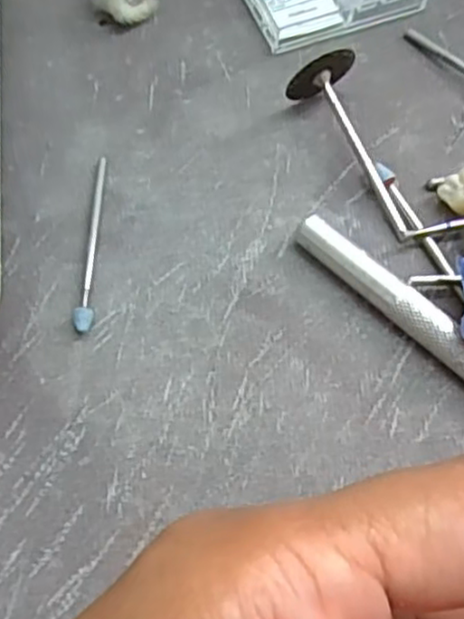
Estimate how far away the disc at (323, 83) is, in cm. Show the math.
Edge pixels: (342, 49), (401, 242)
Physical size: about 4.7 cm
Size in the image = sqrt((401 - 342)^2 + (242 - 49)^2) = 202 px
Focal length: about 680 px
Distance from the camera = focal length * physical size / size in the image = 680 * 4.7 / 202 = 15.8 cm
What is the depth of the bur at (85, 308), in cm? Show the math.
Edge pixels: (100, 157), (85, 334)
Physical size: about 4.1 cm
Size in the image = sqrt((100 - 85)^2 + (334 - 157)^2) = 178 px
Distance from the camera = focal length * physical size / size in the image = 680 * 4.1 / 178 = 15.7 cm
